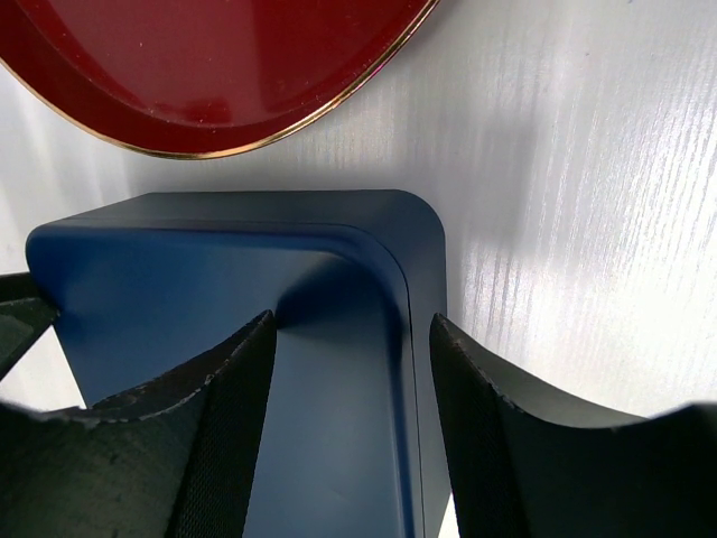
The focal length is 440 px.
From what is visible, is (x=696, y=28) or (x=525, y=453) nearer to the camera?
(x=525, y=453)

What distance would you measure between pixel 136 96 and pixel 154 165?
0.035 m

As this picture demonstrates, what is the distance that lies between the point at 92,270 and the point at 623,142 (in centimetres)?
20.9

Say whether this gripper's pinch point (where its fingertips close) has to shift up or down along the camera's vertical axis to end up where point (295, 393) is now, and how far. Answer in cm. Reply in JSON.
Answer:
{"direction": "down", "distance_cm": 2.8}

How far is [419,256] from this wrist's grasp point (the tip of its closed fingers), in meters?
0.033

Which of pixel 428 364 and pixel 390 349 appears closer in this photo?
pixel 390 349

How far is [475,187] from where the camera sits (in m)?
0.170

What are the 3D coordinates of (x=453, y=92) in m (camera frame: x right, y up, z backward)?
(0.034, 0.064, -0.160)

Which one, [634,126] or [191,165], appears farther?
[191,165]

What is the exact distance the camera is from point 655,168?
0.144m

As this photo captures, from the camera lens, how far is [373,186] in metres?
0.187

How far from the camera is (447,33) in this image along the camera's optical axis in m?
0.153

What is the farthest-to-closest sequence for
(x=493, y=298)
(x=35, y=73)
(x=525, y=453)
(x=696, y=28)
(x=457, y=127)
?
1. (x=35, y=73)
2. (x=493, y=298)
3. (x=457, y=127)
4. (x=696, y=28)
5. (x=525, y=453)

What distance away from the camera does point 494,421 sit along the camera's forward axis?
3.14 inches

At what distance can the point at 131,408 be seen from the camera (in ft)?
0.225

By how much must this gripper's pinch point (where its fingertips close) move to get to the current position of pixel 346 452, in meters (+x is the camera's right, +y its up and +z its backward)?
(-0.002, -0.050, -0.012)

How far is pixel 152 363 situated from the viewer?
0.628 feet

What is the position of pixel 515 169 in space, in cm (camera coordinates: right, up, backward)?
(5.8, 3.7, -16.2)

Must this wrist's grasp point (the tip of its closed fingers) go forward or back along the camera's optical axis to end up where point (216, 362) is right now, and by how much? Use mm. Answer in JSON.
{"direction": "back", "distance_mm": 51}

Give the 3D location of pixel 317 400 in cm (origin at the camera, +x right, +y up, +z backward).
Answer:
(-1.5, -4.8, -15.8)

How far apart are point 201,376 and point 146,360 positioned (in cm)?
12.2

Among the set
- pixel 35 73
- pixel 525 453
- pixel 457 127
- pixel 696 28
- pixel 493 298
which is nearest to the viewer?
pixel 525 453

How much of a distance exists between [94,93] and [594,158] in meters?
0.232

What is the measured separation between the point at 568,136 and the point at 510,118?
0.068 ft

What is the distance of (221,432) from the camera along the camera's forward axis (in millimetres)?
88

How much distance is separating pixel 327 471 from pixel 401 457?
0.034 meters

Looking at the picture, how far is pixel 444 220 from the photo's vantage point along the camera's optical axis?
180 millimetres
